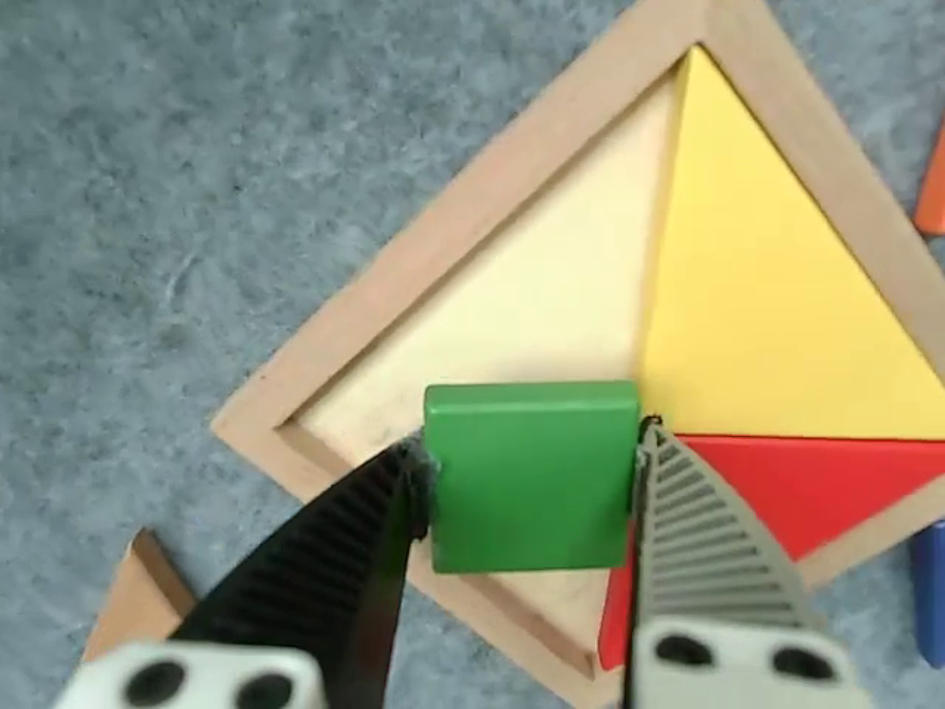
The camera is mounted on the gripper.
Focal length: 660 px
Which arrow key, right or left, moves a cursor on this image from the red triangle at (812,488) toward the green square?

left

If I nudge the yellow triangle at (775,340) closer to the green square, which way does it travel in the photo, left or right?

left

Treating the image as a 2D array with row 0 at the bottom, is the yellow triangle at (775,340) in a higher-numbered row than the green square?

yes

